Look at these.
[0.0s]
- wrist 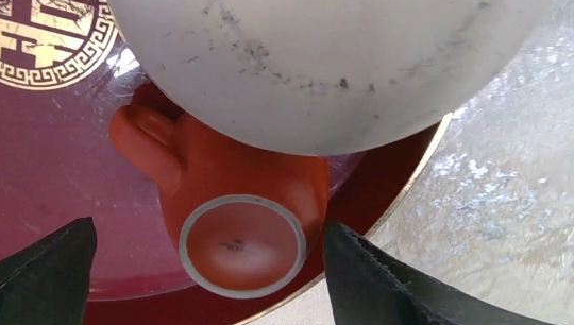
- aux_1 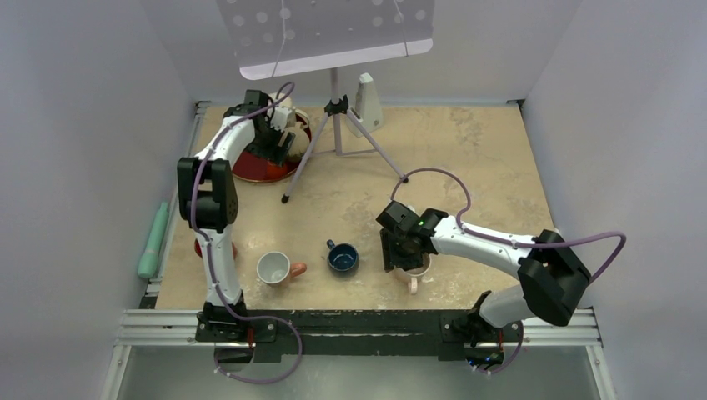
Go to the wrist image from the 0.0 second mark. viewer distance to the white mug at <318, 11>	7.3 centimeters.
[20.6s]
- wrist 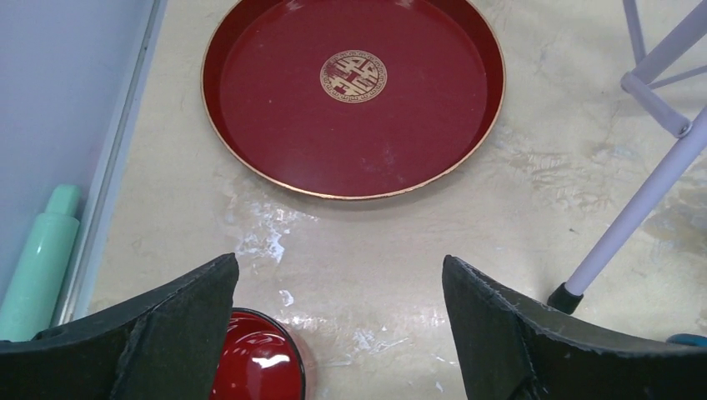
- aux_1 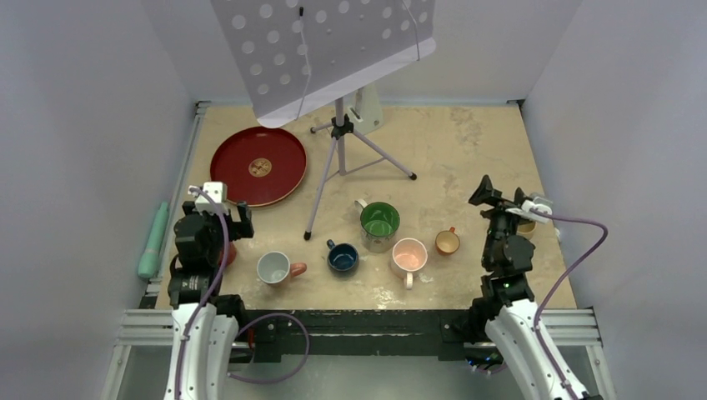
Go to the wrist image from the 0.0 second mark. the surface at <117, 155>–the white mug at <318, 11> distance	13.1 centimeters.
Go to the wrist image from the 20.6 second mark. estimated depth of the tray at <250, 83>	37.4 centimeters.
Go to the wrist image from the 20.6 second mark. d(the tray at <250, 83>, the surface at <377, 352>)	29.0 centimeters.
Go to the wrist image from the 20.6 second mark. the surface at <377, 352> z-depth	28.0 centimeters.
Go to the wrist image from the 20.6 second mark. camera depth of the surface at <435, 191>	33.2 centimeters.
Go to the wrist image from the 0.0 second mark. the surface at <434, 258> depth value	21.5 centimeters.
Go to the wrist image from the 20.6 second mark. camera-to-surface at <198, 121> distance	36.1 centimeters.
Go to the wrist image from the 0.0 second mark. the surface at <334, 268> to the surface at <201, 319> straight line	9.0 centimeters.
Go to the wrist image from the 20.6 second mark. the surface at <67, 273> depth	31.3 centimeters.
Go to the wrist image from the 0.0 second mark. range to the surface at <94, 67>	16.3 centimeters.
